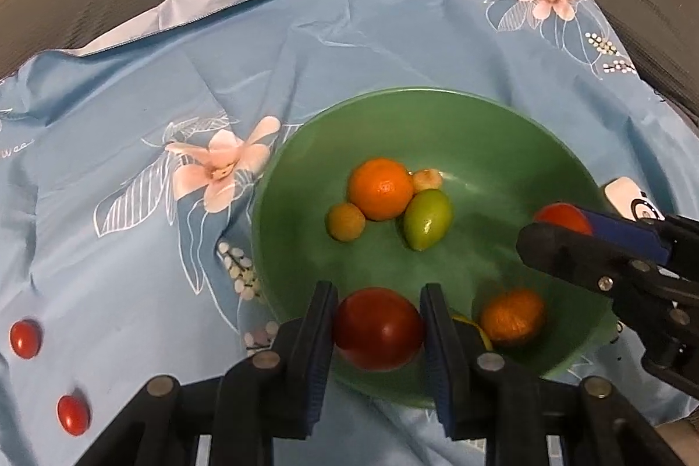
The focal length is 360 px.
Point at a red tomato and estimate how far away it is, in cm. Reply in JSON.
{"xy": [376, 326], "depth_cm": 10.0}
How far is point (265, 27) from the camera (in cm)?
41.9
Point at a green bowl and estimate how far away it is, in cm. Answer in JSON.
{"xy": [499, 163], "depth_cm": 26.2}
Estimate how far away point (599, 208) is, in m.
0.190
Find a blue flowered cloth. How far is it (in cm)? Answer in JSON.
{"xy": [89, 189], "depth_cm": 25.6}
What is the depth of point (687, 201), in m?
0.292
